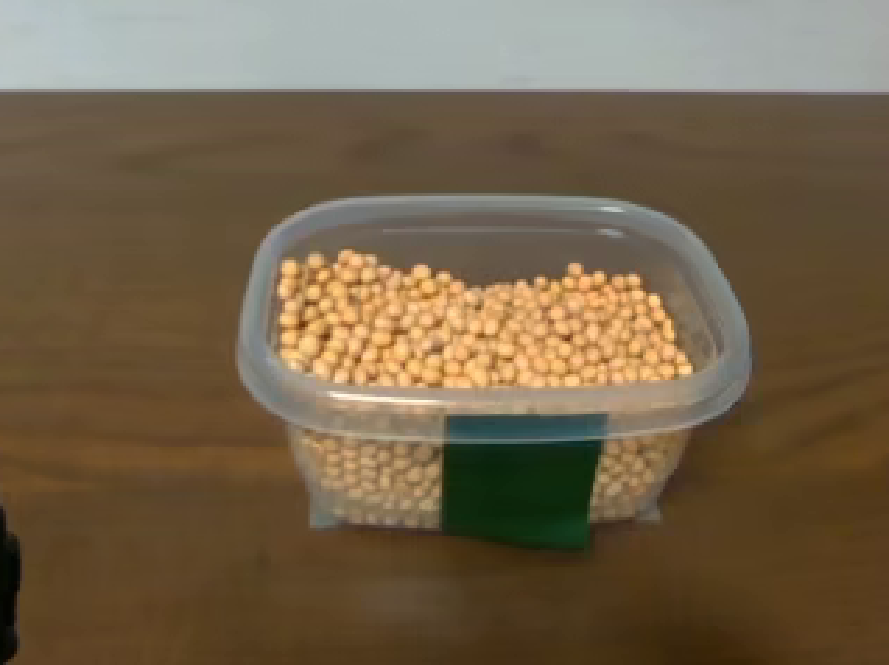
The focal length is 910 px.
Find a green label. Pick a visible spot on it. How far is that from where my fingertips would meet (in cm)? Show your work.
Where the fingertips would meet: pixel (439, 563), depth ≈ 9.5 cm
Green label: pixel (515, 484), depth ≈ 27.2 cm
Ahead = object depth - fingertip depth = 27.2 - 9.5 = 17.7 cm
Right of the fingertips ≈ 2.2 cm
Down from the fingertips ≈ 4.2 cm
Straight-line distance = √(ahead² + right² + down²) = √(17.7² + 2.2² + 4.2²) = 18.3 cm
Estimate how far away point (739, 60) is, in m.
0.635
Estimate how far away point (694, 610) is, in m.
0.278
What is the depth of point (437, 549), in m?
0.295
